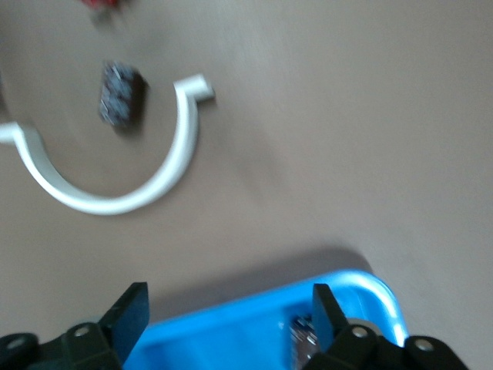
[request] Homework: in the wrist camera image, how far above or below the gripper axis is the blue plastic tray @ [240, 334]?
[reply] Go 0.085 m down.
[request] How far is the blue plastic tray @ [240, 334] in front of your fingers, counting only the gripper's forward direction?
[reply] Close to 0.108 m.
